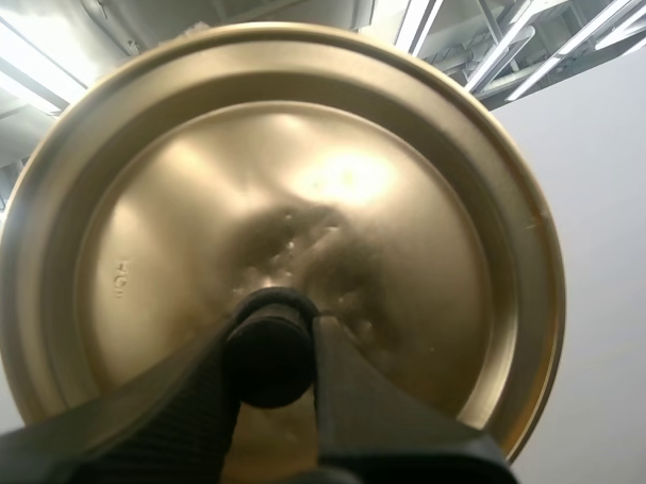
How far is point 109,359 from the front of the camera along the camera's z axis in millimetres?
149

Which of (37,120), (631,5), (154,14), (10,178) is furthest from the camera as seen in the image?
(631,5)

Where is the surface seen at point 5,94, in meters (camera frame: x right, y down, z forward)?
(-1.501, -0.701, 1.952)

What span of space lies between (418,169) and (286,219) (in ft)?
0.17

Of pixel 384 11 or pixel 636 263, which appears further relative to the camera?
pixel 384 11

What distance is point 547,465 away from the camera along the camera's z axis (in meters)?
0.50

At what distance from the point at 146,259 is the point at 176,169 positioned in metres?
0.03

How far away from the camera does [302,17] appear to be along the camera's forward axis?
7.590 feet

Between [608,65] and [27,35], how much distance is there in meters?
2.05

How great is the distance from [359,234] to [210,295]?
5.8 cm

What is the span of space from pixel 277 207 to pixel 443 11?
497.0 centimetres

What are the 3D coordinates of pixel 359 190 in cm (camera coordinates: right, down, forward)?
(1.3, -1.8, 14.9)

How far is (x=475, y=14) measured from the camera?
4.31m

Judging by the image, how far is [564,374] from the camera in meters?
0.50

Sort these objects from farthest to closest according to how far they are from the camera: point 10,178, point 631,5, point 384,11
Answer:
1. point 631,5
2. point 10,178
3. point 384,11

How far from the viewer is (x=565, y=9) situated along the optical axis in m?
4.77

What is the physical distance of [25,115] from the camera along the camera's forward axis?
7.072 feet

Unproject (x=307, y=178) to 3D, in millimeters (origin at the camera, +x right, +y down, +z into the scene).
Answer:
(-6, -23, 148)

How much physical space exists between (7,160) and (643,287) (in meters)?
3.11

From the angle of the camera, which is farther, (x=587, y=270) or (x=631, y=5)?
(x=631, y=5)

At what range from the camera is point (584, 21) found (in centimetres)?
469.3

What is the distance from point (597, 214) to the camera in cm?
51.4

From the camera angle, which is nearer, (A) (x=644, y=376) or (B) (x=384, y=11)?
(A) (x=644, y=376)
